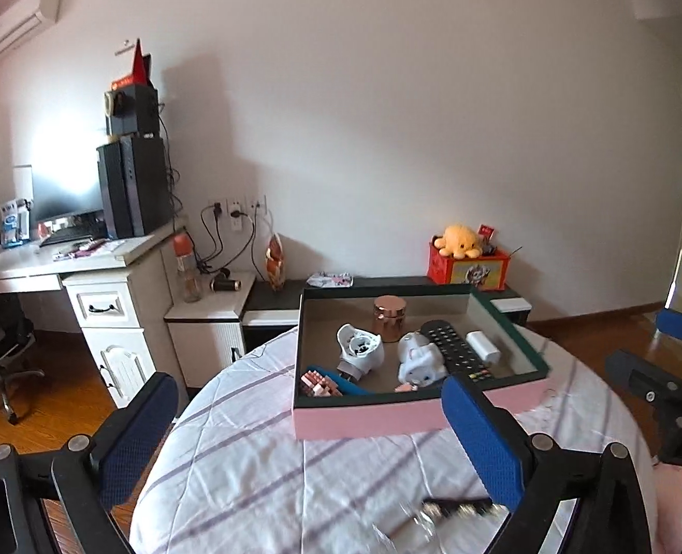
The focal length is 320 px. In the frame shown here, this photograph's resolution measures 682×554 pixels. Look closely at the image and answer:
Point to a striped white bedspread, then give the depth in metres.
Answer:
(237,460), 0.250 metres

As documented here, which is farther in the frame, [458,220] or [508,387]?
[458,220]

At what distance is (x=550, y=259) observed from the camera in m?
1.525

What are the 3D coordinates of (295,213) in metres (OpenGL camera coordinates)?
(-0.191, 0.271, -1.332)

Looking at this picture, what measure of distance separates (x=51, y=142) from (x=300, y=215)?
143.3 centimetres

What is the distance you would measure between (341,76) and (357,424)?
4.248ft

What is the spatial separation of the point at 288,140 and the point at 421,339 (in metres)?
1.104

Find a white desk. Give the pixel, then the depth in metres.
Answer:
(56, 267), 0.759 metres

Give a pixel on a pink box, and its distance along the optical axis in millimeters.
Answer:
(366,421), 279 millimeters

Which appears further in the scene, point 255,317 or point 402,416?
point 255,317

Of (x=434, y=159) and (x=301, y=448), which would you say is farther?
(x=434, y=159)

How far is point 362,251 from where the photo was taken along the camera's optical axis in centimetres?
142.1

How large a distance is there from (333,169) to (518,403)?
116.8cm

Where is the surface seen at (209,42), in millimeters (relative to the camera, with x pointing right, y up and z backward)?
(-531, 1018, -1011)

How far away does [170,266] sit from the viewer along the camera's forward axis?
3.550 feet

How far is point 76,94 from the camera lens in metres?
0.973

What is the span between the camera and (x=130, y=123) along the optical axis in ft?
2.836

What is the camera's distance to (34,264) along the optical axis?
0.766 m

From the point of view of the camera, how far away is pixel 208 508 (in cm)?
19.7

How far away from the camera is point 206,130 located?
1158 millimetres
